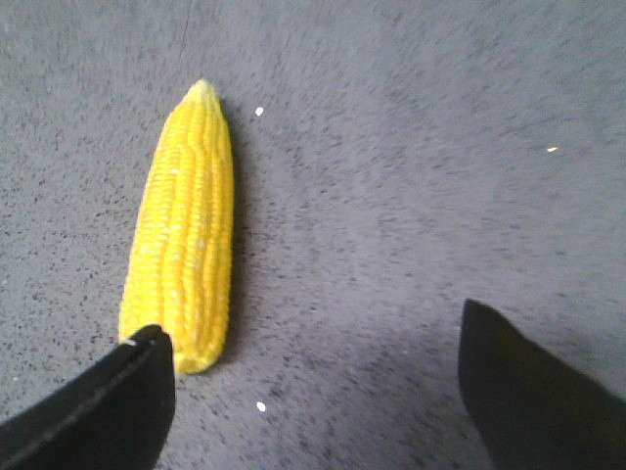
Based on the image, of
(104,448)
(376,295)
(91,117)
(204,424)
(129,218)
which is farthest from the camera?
(91,117)

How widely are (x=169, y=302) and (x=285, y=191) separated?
11.0 centimetres

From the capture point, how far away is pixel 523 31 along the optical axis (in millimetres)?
352

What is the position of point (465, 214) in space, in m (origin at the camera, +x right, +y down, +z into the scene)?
(0.090, -0.005, 0.281)

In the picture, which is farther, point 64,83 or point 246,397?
point 64,83

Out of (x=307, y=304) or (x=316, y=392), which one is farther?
(x=307, y=304)

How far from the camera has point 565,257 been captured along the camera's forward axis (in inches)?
10.38

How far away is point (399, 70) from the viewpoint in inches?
13.48

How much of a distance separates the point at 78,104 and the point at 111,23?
3.47 inches

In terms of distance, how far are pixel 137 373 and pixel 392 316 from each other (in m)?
0.18

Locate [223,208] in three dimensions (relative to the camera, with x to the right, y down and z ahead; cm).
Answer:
(-4.6, -0.8, 25.7)

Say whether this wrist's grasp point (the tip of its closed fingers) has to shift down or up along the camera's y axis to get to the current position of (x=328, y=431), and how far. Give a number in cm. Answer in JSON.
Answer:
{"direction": "down", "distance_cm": 6.6}

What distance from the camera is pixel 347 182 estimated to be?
299mm

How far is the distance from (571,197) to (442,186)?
0.07 metres

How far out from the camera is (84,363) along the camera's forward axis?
255mm

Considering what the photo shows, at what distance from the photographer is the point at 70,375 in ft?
0.83

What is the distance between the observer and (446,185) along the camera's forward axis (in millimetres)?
292

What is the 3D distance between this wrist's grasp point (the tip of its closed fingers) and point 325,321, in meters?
0.14

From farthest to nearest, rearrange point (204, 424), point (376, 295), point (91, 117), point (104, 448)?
1. point (91, 117)
2. point (376, 295)
3. point (204, 424)
4. point (104, 448)

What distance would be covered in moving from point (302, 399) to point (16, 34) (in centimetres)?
37.1

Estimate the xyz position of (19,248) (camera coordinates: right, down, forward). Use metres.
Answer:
(-0.175, 0.015, 0.293)

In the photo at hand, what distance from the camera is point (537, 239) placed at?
0.886 feet

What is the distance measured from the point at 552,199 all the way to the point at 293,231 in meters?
0.15

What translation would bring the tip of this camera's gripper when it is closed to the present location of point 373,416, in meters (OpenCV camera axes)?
(0.027, 0.060, 0.115)

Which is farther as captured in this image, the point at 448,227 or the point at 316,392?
the point at 448,227

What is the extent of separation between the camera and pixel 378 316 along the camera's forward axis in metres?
0.26

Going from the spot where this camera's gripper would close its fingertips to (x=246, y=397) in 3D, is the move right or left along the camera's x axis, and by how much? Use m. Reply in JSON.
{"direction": "left", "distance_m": 0.034}
